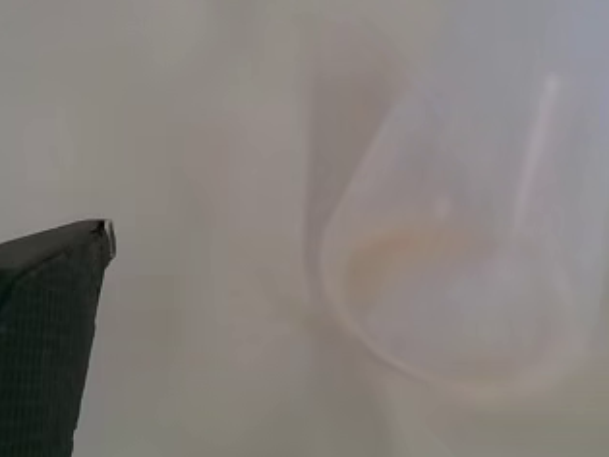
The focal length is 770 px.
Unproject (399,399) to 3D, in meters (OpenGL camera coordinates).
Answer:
(0.027, -0.049, -0.220)

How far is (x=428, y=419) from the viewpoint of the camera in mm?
215

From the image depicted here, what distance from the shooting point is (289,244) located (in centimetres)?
26.4

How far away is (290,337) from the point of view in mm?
233

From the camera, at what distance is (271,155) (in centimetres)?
30.4

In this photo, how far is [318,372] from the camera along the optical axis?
22.5 centimetres

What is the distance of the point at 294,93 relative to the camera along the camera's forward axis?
0.343 meters

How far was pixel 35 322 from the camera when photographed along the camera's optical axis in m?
0.077

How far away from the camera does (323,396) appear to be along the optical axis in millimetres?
219

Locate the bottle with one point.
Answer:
(478, 219)
